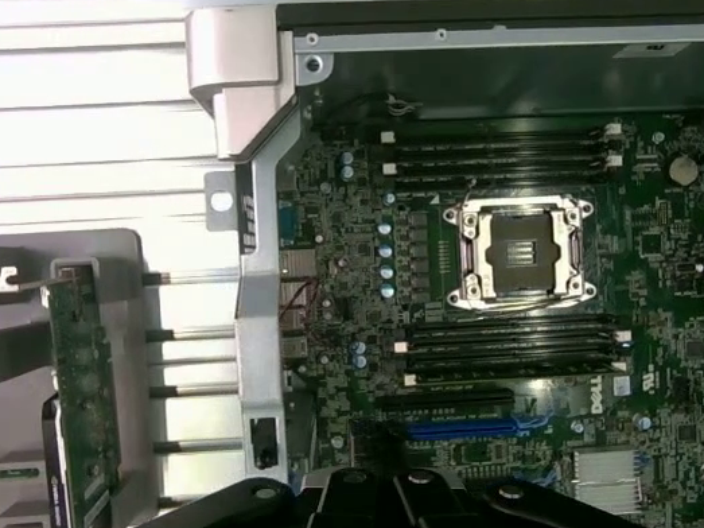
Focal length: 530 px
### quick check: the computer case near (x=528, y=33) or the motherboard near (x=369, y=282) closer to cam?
That's the computer case.

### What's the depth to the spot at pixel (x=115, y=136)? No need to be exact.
Around 37 cm.

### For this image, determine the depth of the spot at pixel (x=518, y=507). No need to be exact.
I'd estimate 10 cm.

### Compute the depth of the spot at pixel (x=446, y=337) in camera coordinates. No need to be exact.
The camera is 35 cm from the spot at pixel (x=446, y=337).

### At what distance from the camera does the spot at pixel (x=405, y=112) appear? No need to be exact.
33 cm or so.

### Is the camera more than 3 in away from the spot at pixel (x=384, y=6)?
Yes.

